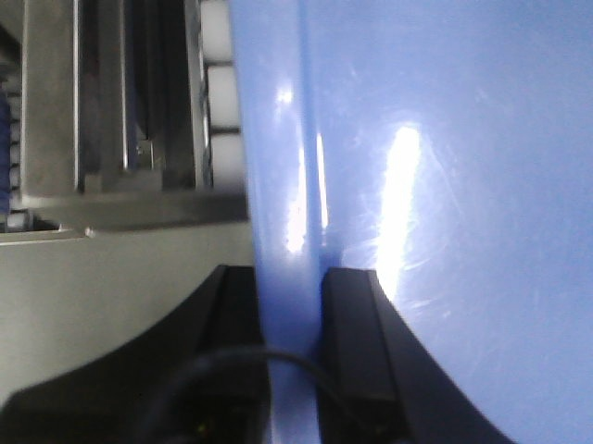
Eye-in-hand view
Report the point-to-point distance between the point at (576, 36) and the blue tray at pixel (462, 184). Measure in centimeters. Around 6.7 centimetres.
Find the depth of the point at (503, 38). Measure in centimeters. Around 15.8 centimetres.
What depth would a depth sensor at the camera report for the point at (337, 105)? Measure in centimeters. Around 14.9 centimetres.
